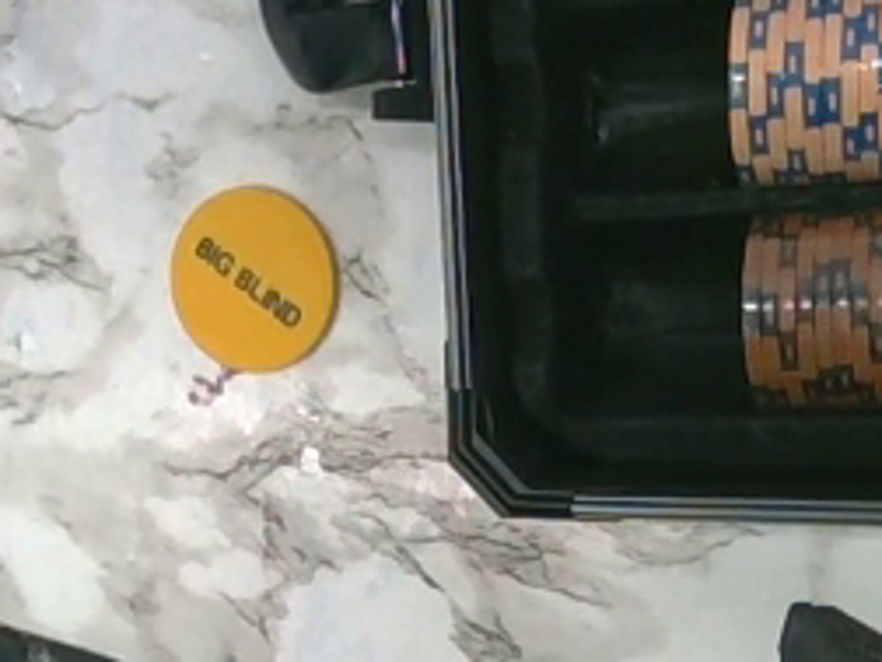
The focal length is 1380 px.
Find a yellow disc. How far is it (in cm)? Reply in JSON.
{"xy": [257, 271], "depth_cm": 35.4}
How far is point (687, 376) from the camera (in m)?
0.299
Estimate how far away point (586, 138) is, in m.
0.299
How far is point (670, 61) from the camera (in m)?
0.297
